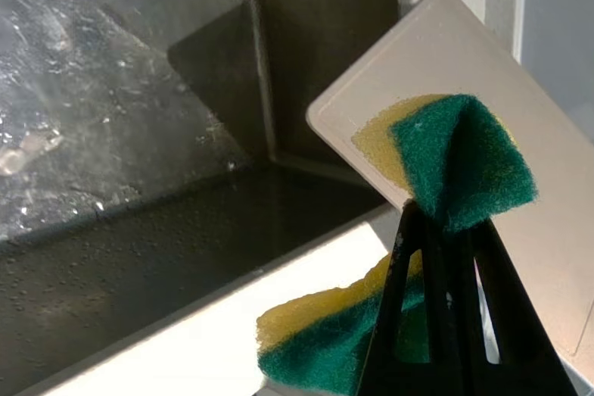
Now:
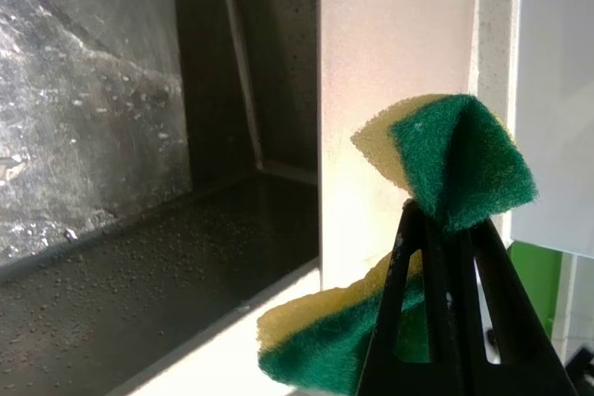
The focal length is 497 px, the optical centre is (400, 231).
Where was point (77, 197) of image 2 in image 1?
[106, 172]
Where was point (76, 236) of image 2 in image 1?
[102, 208]
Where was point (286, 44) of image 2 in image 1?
[305, 43]
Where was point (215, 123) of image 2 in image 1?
[235, 114]
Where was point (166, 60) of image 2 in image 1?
[193, 51]
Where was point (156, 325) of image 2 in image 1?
[176, 283]
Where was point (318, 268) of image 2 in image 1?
[326, 243]
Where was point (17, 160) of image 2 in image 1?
[56, 133]
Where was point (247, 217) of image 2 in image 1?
[262, 200]
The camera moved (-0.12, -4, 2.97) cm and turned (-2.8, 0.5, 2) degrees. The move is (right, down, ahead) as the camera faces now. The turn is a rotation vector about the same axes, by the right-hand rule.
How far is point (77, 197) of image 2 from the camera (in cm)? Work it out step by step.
Match in image 1: (106, 172)
Lens distortion: small
Without the rotation = (106, 172) rotated by (2.8, -0.5, -2) degrees = (96, 157)
Disparity in y = 157 - 197 = -40 px
Pixels from centre = 157 - 231 = -74 px
Depth = (focal length · move down - pixels from centre · move ahead) / disparity = (497 · (-4) - (-74) · 2.97) / (-40) = (-1988 - (-219.78)) / (-40) = -1768.22 / (-40) = 44.2 cm
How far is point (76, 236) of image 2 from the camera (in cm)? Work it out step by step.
Match in image 1: (102, 208)
Lens distortion: small
Without the rotation = (102, 208) rotated by (2.8, -0.5, -2) degrees = (94, 194)
Disparity in y = 194 - 236 = -42 px
Pixels from centre = 194 - 231 = -37 px
Depth = (focal length · move down - pixels from centre · move ahead) / disparity = (497 · (-4) - (-37) · 2.97) / (-42) = (-1988 - (-109.89)) / (-42) = -1878.11 / (-42) = 44.7 cm
